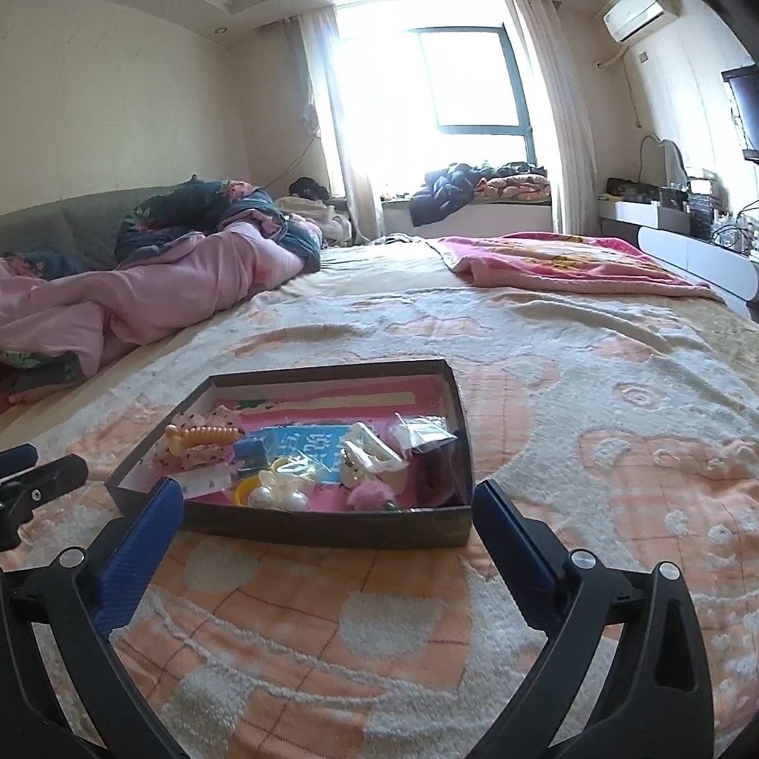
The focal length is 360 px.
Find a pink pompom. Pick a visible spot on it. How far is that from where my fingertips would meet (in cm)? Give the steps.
Where the fingertips would meet: pixel (329, 482), depth ≈ 12.9 cm
Pink pompom: pixel (369, 496), depth ≈ 22.5 cm
Forward = object depth - fingertip depth = 22.5 - 12.9 = 9.6 cm
Right of the fingertips ≈ 2.7 cm
Down from the fingertips ≈ 3.7 cm
Distance = √(forward² + right² + down²) = √(9.6² + 2.7² + 3.7²) = 10.6 cm
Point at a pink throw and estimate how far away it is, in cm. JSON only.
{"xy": [564, 263], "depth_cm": 81.5}
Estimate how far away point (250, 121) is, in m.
2.46
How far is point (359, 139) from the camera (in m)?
2.23
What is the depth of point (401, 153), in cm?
269.6
